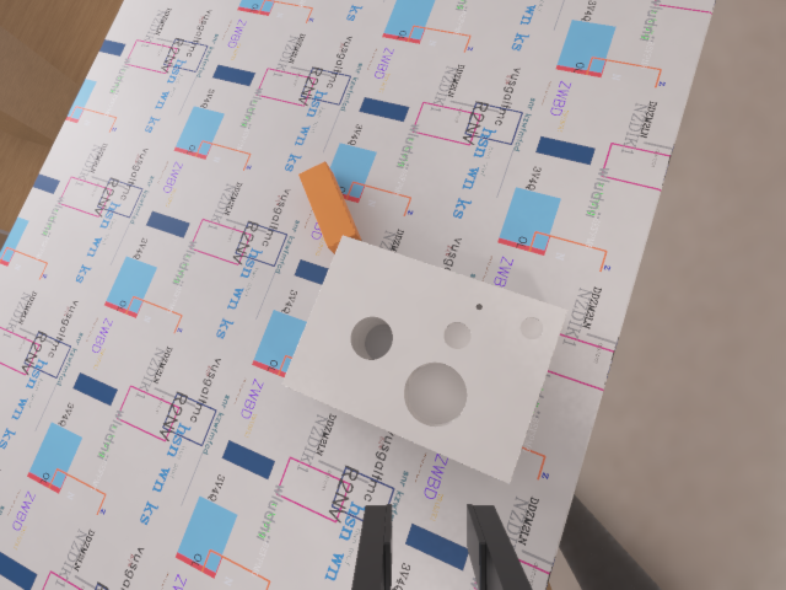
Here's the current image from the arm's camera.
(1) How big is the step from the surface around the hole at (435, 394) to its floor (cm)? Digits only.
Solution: 2.4
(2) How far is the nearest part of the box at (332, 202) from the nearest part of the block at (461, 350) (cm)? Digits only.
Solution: 0.6
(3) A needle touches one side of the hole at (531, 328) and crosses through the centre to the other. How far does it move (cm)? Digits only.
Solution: 1.8
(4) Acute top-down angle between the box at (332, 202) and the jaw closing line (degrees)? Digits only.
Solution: 68
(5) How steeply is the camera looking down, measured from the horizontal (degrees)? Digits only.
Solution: 75
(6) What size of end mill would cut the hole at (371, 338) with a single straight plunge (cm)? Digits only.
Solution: 3.8
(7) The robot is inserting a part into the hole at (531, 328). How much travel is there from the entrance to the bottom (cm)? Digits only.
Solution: 0.3
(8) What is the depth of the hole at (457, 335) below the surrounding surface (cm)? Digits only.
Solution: 0.6
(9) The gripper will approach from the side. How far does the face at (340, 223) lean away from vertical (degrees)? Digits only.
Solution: 90
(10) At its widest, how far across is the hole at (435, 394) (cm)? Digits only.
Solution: 5.2
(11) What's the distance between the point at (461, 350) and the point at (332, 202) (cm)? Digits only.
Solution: 19.9
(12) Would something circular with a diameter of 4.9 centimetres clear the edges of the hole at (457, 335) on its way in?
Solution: No.
